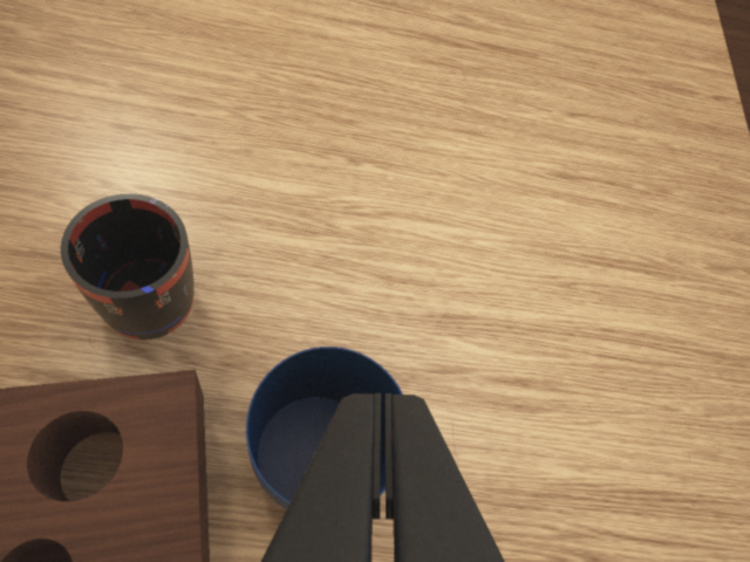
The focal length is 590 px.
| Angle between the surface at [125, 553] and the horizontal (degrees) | 0 |
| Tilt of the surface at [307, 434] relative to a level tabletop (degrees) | 0 |
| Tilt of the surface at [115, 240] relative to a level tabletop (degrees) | 87 |
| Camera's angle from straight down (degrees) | 28 |
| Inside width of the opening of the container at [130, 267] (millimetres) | 68 |
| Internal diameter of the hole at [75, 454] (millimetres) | 51 |
